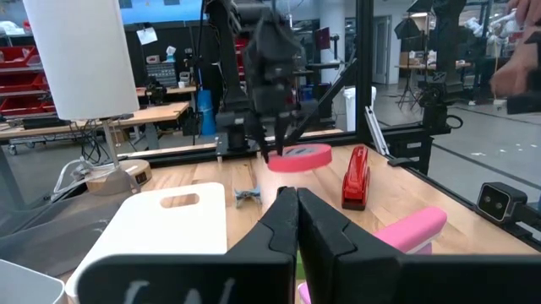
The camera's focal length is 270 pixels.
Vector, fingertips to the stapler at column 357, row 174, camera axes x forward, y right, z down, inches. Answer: (14.9, 5.6, 0.6)
